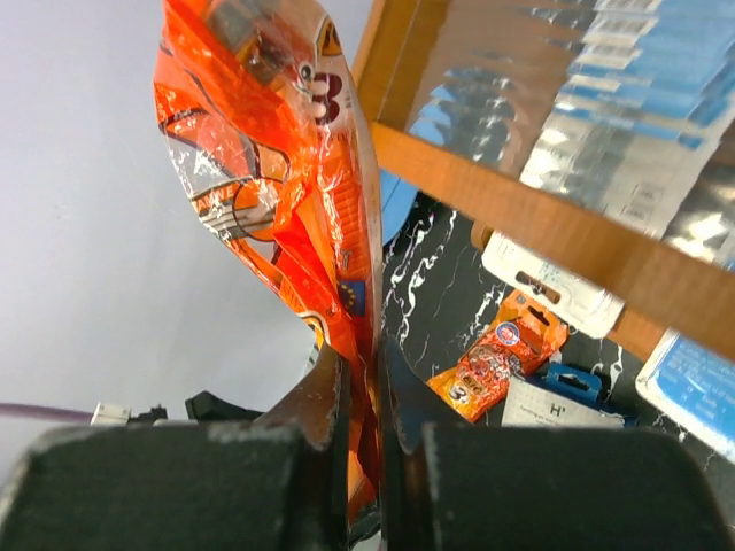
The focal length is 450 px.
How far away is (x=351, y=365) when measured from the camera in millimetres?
117

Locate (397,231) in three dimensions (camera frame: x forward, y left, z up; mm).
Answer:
(646, -37, 70)

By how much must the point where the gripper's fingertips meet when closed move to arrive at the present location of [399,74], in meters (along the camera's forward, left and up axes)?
(0.081, -0.016, 0.125)

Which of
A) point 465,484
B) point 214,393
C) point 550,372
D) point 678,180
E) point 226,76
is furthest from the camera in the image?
point 214,393

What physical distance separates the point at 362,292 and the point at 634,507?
8.7 cm

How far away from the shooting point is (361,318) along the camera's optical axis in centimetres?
11.5

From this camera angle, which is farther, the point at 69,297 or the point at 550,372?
the point at 69,297

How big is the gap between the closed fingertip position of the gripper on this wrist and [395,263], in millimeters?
516

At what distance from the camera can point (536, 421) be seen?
42.6cm

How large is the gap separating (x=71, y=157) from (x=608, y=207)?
528 mm

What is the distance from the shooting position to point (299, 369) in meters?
0.831

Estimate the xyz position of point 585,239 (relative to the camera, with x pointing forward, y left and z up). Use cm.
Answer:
(14.3, -6.8, 1.3)

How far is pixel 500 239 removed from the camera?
1.036 feet

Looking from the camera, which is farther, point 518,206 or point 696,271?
point 518,206

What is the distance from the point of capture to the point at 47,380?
0.601 meters

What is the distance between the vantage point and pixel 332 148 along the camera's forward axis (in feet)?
0.345

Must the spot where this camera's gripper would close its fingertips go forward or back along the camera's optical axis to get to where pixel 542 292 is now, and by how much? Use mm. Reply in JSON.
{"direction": "forward", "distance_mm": 144}

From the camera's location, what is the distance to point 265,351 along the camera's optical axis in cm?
77.1

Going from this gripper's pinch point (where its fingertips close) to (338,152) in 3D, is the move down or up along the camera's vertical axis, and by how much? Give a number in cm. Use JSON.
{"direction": "up", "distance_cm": 4.9}

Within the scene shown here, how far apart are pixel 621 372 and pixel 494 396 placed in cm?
13.7

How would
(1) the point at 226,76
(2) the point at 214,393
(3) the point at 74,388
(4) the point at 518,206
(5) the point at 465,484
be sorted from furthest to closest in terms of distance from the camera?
(2) the point at 214,393 > (3) the point at 74,388 > (4) the point at 518,206 > (1) the point at 226,76 > (5) the point at 465,484

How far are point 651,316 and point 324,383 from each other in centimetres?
9.5

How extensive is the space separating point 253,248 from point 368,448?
0.197 feet

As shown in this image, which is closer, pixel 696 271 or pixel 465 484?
pixel 465 484

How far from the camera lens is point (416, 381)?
0.316 ft

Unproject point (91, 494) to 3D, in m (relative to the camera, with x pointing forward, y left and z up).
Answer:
(0.031, 0.019, -0.015)

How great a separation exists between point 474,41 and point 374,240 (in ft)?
0.593
